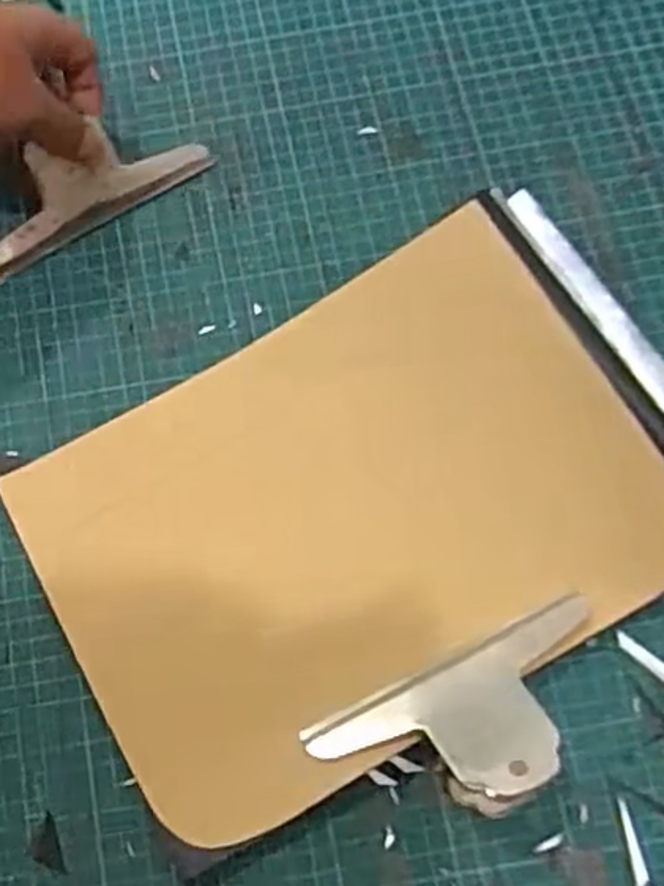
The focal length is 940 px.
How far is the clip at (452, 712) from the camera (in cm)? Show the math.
Edges: (305, 752), (590, 607)
True size ≈ 13.6 cm
Size in the image = √((590 - 305)² + (752 - 607)²) = 320 px
Distance = focal length · true size / size in the image = 940 · 13.6 / 320 = 40.0 cm
